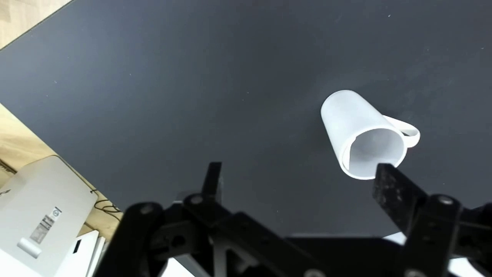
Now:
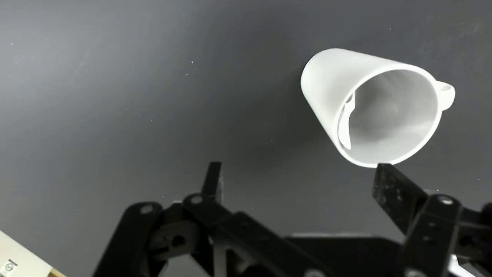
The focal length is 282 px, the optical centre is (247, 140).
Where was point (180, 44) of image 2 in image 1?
[242, 78]
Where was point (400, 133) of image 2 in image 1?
[382, 157]
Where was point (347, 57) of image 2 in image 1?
[355, 105]
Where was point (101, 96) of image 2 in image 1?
[182, 107]
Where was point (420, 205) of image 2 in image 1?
on the gripper
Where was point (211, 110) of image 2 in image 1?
[256, 122]
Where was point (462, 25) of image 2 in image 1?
[440, 81]
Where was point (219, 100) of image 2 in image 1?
[262, 116]
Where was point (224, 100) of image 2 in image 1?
[266, 116]
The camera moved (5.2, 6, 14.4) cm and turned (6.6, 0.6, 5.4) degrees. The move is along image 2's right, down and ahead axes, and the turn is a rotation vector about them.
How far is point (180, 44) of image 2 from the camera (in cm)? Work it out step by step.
In image 1: (242, 78)
Lens distortion: small
Without the rotation = (242, 78) rotated by (-6.6, -0.6, -5.4) degrees = (235, 112)
Disparity in y = 112 - 44 = 68 px
Pixels from centre = 112 - 140 = -28 px
Depth = (focal length * move down - pixels from centre * move ahead) / disparity = (282 * 6 - (-28) * 14.4) / 68 = (1692 - (-403.2)) / 68 = 2095.2 / 68 = 30.8 cm
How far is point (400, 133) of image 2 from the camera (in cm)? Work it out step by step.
In image 1: (382, 157)
Lens distortion: small
Without the rotation = (382, 157) rotated by (-6.6, -0.6, -5.4) degrees = (382, 177)
Disparity in y = 177 - 133 = 44 px
Pixels from centre = 177 - 140 = 37 px
Depth = (focal length * move down - pixels from centre * move ahead) / disparity = (282 * 6 - 37 * 14.4) / 44 = (1692 - 532.8) / 44 = 1159.2 / 44 = 26.3 cm
